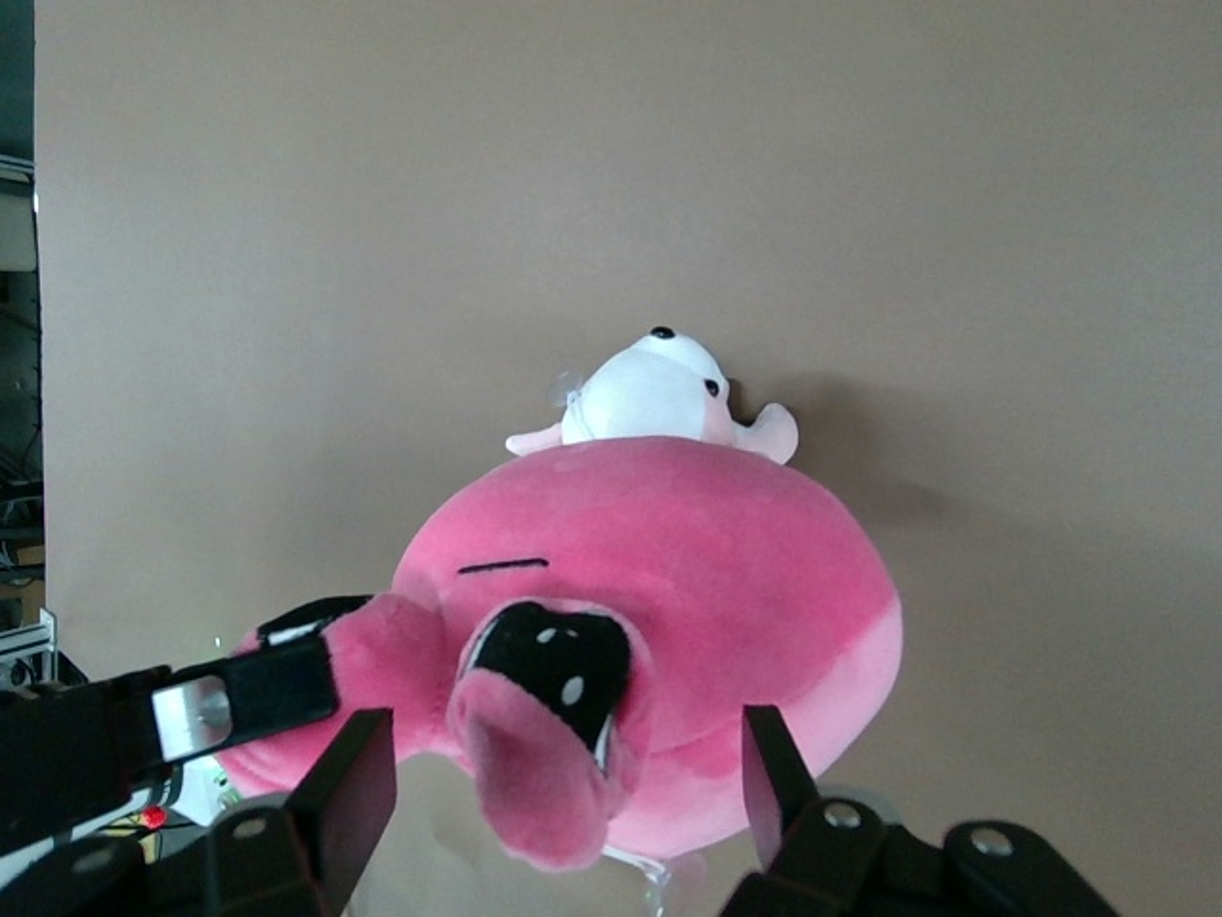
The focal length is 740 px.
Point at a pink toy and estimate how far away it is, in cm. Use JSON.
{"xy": [579, 625], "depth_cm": 18.6}
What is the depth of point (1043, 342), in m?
0.437
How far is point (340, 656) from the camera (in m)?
0.196
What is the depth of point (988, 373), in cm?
45.5
